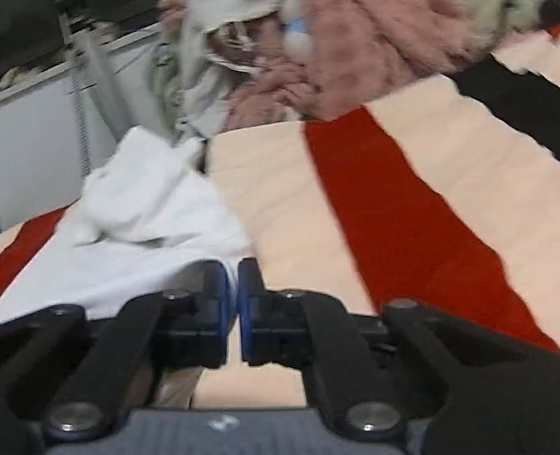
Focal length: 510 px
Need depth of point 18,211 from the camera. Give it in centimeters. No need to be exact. Roughly 171 centimeters.
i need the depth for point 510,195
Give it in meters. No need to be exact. The camera is 0.39 meters from point 510,195.
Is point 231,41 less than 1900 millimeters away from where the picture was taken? Yes.
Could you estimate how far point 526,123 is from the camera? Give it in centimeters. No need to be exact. It's 47 centimeters away.
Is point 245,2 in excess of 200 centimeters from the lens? No.
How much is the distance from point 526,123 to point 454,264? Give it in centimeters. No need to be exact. I'd say 22 centimeters.
